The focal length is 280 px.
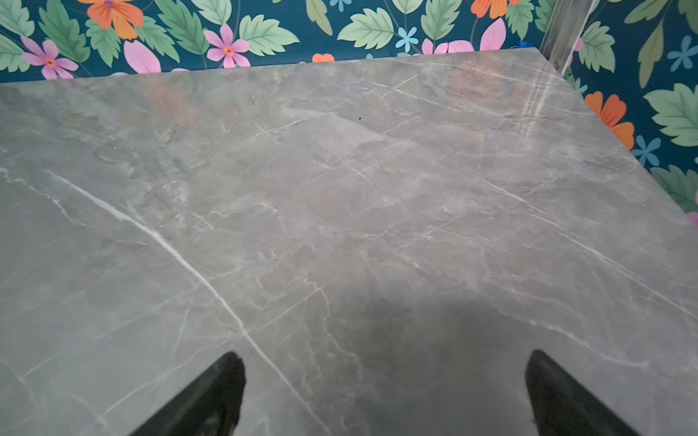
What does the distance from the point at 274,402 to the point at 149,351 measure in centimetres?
8.4

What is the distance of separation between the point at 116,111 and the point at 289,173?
24.4 cm

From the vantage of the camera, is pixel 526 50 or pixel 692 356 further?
pixel 526 50

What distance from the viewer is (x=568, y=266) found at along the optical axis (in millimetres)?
186

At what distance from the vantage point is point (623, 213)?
0.206m

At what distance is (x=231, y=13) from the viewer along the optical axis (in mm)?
378

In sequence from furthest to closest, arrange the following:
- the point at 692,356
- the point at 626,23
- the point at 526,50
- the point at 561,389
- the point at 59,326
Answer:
the point at 526,50 → the point at 626,23 → the point at 59,326 → the point at 692,356 → the point at 561,389

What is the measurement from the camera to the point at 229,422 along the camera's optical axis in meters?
0.098

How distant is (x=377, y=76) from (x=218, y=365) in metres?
0.353

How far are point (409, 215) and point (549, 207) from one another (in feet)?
0.376

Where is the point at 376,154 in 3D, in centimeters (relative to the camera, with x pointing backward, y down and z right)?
(-27.1, -5.8, 2.9)

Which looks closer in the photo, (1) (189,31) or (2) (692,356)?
(2) (692,356)

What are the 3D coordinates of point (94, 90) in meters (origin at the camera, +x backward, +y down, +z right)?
(-0.387, -0.152, -0.317)

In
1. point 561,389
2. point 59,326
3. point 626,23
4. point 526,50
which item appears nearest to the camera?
point 561,389

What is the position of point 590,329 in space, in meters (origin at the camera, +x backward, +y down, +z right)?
(-0.162, 0.064, 0.148)

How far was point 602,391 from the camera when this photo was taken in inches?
5.69

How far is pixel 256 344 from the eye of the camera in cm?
18.2

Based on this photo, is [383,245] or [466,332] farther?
[383,245]

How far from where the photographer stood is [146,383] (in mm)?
177

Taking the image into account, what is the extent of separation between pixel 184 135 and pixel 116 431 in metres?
0.243

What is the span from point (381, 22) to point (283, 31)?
0.135 metres

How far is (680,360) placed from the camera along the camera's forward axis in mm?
146

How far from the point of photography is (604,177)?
22.9 cm
